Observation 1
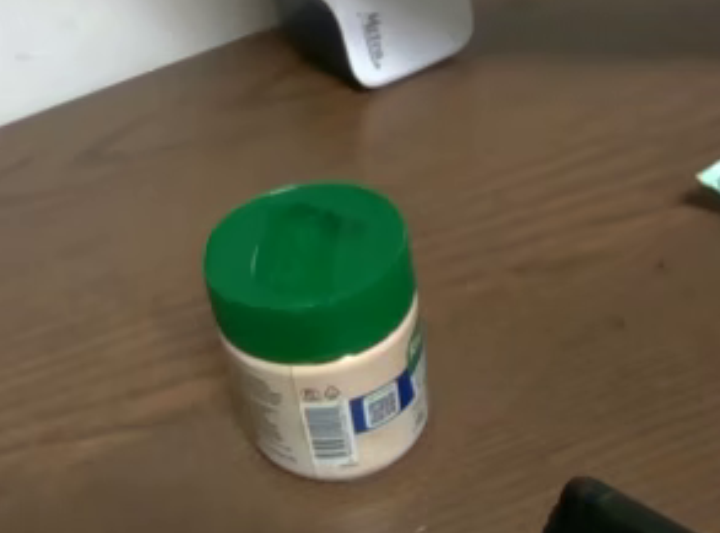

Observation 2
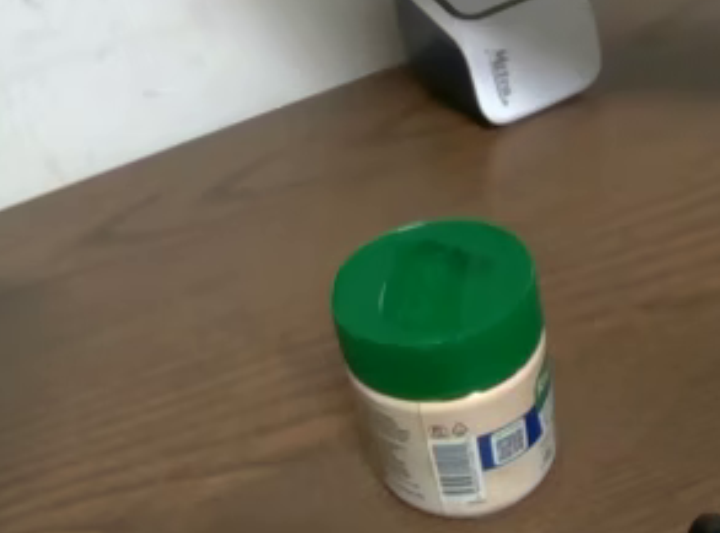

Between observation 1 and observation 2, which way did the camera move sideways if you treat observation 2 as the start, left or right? Right.
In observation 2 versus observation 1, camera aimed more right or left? Left.
